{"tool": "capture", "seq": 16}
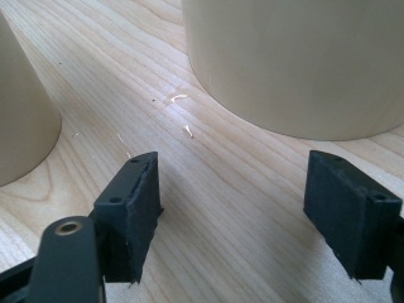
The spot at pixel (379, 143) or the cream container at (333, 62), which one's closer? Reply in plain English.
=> In this photo, of the cream container at (333, 62) and the spot at pixel (379, 143), the one closer to the camera is the cream container at (333, 62).
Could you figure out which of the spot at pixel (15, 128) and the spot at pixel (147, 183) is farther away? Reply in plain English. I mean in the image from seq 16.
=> Seen from the camera, of the spot at pixel (15, 128) and the spot at pixel (147, 183) the further one is the spot at pixel (15, 128).
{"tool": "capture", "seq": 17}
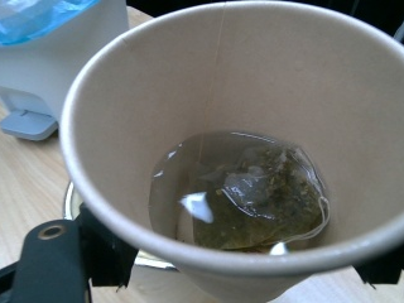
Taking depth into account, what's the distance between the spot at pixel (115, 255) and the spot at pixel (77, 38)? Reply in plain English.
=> The estimated distance from the spot at pixel (77, 38) to the spot at pixel (115, 255) is 30.5 centimetres.
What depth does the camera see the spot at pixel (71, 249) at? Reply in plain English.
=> The z-distance from the camera to the spot at pixel (71, 249) is 6.1 centimetres.
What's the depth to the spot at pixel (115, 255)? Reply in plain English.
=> In camera coordinates, the spot at pixel (115, 255) has a depth of 6.9 centimetres.
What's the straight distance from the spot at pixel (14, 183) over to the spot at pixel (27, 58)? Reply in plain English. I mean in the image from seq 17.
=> The Euclidean distance from the spot at pixel (14, 183) to the spot at pixel (27, 58) measures 14.7 centimetres.
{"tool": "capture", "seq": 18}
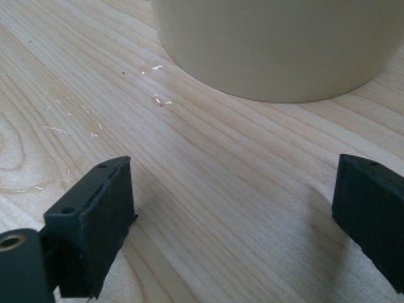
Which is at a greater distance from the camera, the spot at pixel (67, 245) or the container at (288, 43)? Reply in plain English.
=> From the camera's viewpoint, the farther of the spot at pixel (67, 245) and the container at (288, 43) is the container at (288, 43).
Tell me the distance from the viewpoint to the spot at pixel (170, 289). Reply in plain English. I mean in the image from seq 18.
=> Looking through the camera, the spot at pixel (170, 289) is about 9.2 centimetres away.
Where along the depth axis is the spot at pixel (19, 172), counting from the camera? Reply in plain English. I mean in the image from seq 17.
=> The spot at pixel (19, 172) sits 34.3 centimetres from the camera.
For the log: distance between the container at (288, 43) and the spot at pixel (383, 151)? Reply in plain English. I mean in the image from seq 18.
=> The actual distance between the container at (288, 43) and the spot at pixel (383, 151) is close to 6.3 centimetres.
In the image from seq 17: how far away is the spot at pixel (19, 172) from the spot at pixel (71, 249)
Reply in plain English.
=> As the crow flies, the spot at pixel (71, 249) to the spot at pixel (19, 172) is 34.3 centimetres.
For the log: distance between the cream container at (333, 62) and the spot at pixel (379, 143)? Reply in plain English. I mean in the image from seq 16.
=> Measured in 3D, the distance from the cream container at (333, 62) to the spot at pixel (379, 143) is 5.8 centimetres.
